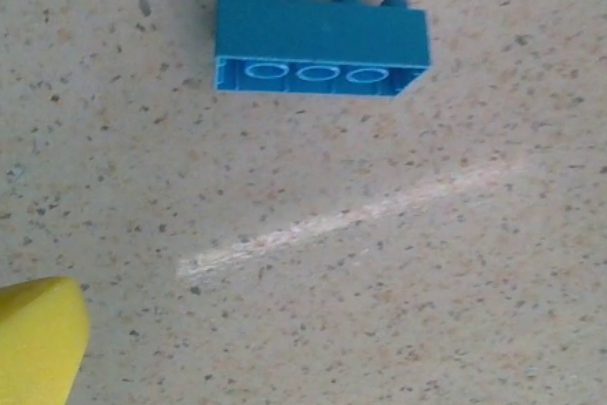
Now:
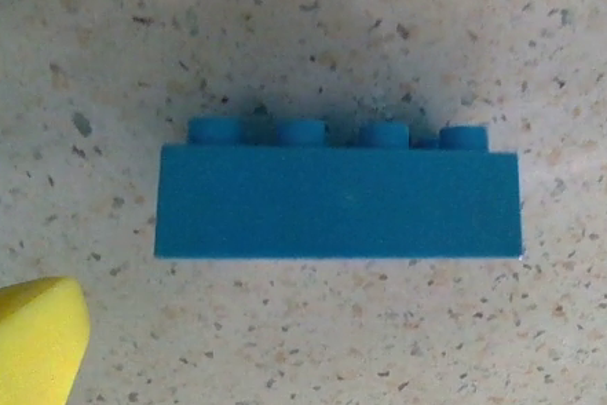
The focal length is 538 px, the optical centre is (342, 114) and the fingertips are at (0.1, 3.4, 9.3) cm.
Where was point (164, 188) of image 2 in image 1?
[219, 19]
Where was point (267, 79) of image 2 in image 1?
out of view
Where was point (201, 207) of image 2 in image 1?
[242, 29]
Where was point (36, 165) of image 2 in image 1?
[110, 37]
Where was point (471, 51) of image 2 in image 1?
out of view
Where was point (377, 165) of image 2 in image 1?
[344, 11]
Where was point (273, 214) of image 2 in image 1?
[283, 34]
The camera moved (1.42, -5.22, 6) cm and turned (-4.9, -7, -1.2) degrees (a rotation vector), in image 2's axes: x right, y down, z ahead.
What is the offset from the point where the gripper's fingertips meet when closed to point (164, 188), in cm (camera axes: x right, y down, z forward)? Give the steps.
In image 1: (219, 19)
Lens distortion: small
Corrected for the turn = (219, 19) rotated by (4.9, 7, 1.2) degrees = (287, -29)
Disparity in y = -29 - 188 = -217 px
Pixels from centre = -29 - 114 = -143 px
Depth = (focal length * move down - pixels from centre * move ahead) / disparity = (538 * (-5.22) - (-143) * 6) / (-217) = (-2808.36 - (-858)) / (-217) = -1950.36 / (-217) = 9.0 cm
Right of the camera = (x - centre x) * depth / focal length = (164 - 342) * 9.0 / 538 = -3.0 cm
Down from the camera = (y - centre y) * depth / focal length = (188 - 114) * 9.0 / 538 = 1.2 cm
Offset = (right, down, depth) - fingertips = (-3.0, 1.2, 9.0) - (0.1, 3.4, 9.3) = (-3.1, -2.2, -0.3) cm
Is that point where the fingertips would close? no
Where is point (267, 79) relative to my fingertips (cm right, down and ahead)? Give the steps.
In image 1: out of view, so can't triangulate
Depth by eye ≈ 11.5 cm
Right of the camera = (x - centre x) * depth / focal length = (267 - 342) * 11.5 / 538 = -1.6 cm
Down from the camera = (y - centre y) * depth / focal length = (79 - 114) * 11.5 / 538 = -0.7 cm
Offset = (right, down, depth) - fingertips = (-1.6, -0.7, 11.5) - (0.1, 3.4, 9.3) = (-1.7, -4.1, 2.2) cm
Is that point where the fingertips would close? no
